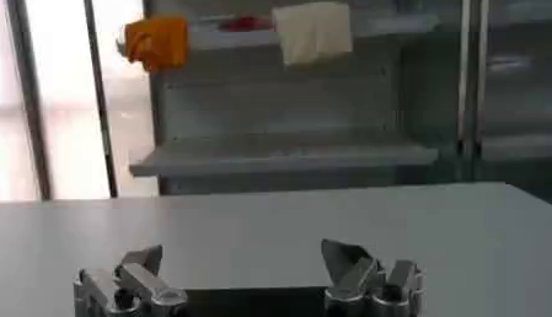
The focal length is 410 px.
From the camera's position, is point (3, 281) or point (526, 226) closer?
point (3, 281)

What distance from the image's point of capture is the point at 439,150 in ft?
4.00

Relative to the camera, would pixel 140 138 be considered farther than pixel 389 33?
Yes

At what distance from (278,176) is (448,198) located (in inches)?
37.84

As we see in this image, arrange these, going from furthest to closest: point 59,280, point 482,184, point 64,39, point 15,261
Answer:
point 64,39 > point 482,184 > point 15,261 > point 59,280

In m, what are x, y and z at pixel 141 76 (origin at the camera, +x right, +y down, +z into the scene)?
(-0.585, -0.355, 1.731)

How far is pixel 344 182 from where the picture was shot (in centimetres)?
154.2

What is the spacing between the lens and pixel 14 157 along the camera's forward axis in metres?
1.89

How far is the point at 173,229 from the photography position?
52.5 cm

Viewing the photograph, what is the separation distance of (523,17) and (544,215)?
76.7 cm

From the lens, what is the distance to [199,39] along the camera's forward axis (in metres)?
1.16

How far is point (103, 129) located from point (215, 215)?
26.75 inches

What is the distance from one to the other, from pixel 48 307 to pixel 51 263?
0.332 ft

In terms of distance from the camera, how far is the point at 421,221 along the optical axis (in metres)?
0.52

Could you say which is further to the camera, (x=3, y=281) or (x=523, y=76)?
(x=523, y=76)

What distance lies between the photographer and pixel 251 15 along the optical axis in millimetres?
1508

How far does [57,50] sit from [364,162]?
1452mm

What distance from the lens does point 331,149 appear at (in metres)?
1.27

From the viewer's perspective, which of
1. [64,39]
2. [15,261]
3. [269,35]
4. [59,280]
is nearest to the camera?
[59,280]

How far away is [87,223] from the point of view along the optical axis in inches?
22.06

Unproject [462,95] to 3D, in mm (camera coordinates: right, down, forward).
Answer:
(455, -154, 1050)

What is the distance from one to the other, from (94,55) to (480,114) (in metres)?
1.01

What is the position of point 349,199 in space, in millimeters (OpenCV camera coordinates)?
(106, 60, 608)
